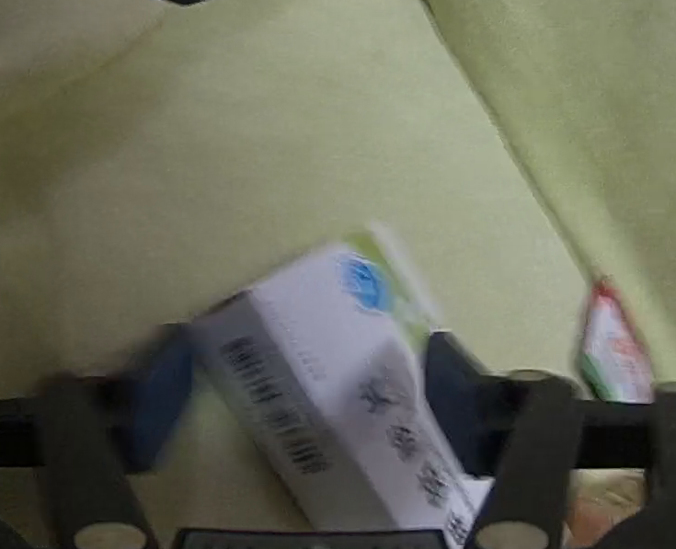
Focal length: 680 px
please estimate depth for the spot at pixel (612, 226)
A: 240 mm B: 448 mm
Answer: B
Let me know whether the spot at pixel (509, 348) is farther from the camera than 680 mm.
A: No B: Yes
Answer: A
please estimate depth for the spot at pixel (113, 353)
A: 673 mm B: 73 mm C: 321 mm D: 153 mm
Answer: D
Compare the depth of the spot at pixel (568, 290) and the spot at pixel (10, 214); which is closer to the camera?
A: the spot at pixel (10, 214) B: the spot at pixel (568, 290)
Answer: A
